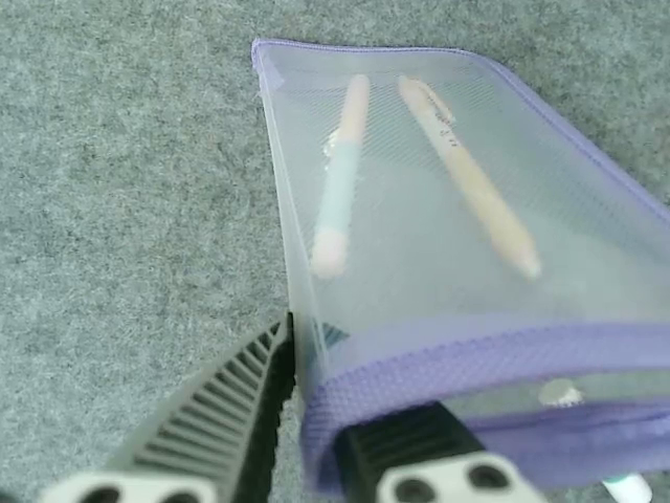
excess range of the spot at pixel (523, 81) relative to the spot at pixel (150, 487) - 196 millimetres.
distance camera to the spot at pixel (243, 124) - 254 millimetres.
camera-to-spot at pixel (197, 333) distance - 258 millimetres.
